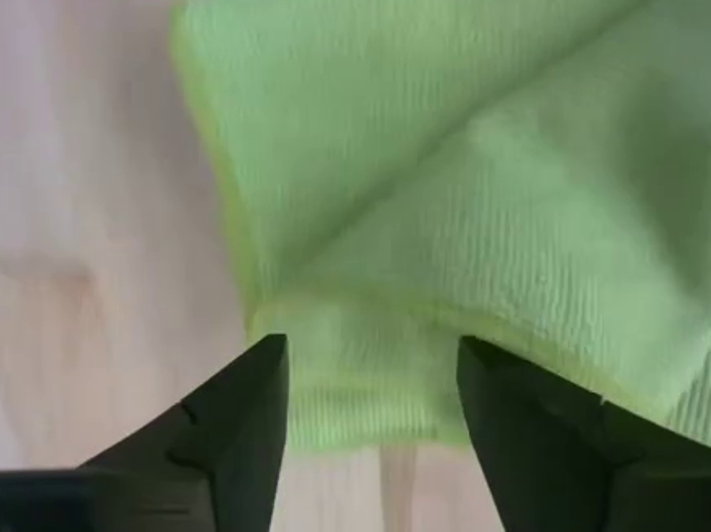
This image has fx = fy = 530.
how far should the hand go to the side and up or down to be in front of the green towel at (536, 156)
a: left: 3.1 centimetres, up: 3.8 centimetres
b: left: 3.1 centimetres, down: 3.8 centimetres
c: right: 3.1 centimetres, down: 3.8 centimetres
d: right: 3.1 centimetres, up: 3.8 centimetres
d
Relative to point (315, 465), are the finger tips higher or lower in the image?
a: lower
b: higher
b
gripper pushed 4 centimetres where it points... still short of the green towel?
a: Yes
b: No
b
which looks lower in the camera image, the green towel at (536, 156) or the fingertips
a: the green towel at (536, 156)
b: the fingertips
b
